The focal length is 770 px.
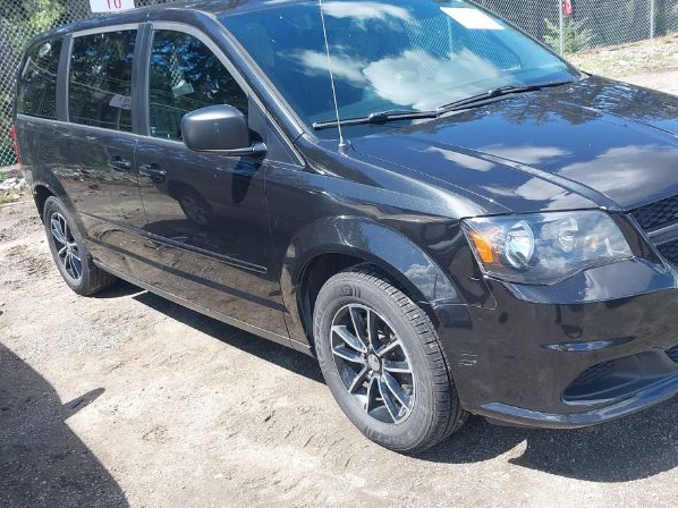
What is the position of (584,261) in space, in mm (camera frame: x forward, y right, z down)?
(2585, 832, 25)

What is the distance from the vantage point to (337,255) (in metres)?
3.22

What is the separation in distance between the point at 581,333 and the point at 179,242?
2280 mm

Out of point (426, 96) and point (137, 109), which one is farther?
point (137, 109)

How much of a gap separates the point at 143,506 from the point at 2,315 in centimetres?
304

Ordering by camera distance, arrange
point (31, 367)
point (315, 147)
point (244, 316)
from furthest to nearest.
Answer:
point (31, 367) → point (244, 316) → point (315, 147)

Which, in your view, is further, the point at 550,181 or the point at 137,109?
the point at 137,109

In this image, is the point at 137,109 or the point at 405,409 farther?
the point at 137,109

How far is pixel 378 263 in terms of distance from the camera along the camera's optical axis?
2938 millimetres

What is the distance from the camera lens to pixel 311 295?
11.3 ft

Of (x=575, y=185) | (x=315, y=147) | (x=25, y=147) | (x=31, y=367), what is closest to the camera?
(x=575, y=185)

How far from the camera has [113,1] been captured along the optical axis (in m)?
11.0

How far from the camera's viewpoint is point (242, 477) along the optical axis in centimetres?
327

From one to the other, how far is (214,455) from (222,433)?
0.18 m

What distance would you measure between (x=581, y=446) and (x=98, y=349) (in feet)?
9.93

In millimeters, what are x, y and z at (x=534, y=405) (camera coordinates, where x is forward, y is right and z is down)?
(2696, 691, 535)

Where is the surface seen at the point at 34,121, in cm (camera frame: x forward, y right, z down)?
(552, -215, -93)

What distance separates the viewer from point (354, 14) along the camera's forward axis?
395 cm

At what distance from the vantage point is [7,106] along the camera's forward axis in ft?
39.8

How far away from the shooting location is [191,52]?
3.87 m

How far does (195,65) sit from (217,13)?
29cm

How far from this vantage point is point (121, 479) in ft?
11.1

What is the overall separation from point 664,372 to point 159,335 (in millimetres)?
3176
